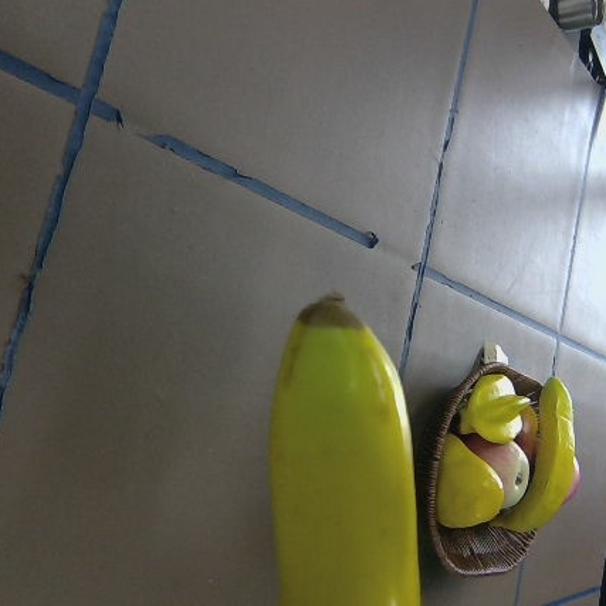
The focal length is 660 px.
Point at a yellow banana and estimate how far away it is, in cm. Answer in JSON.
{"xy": [557, 463], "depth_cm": 71.9}
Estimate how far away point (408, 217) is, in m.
0.651
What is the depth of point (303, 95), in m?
0.526
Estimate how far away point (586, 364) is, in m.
1.063
